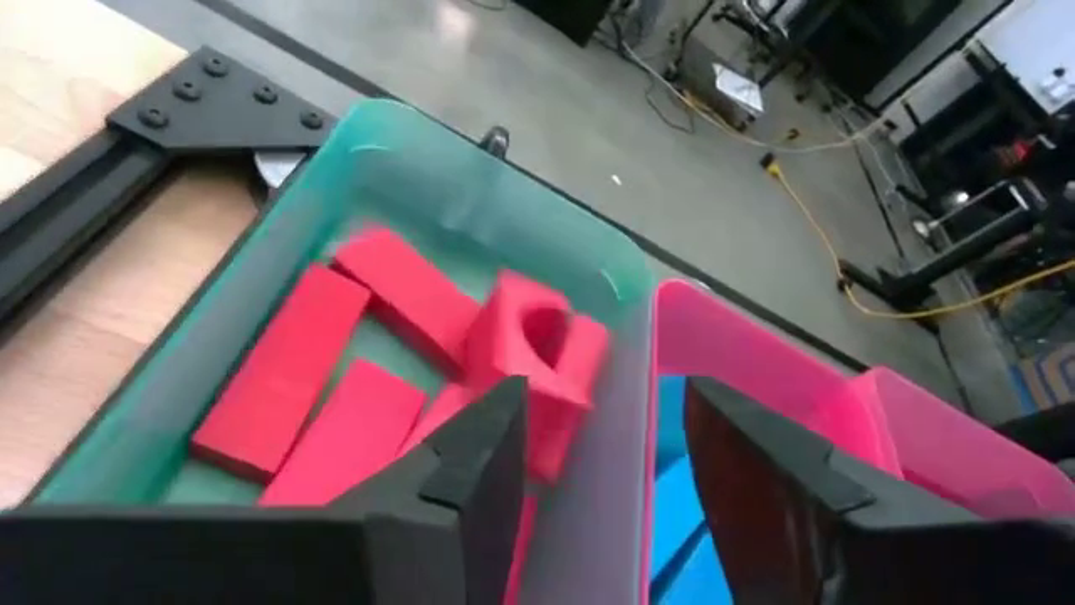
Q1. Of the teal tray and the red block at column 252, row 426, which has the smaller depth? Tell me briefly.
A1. the red block

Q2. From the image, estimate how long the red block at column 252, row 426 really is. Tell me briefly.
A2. around 7.8 cm

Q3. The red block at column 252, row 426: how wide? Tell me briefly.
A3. It measures about 2.6 cm.

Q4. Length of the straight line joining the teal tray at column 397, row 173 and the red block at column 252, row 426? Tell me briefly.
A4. Around 11.0 cm.

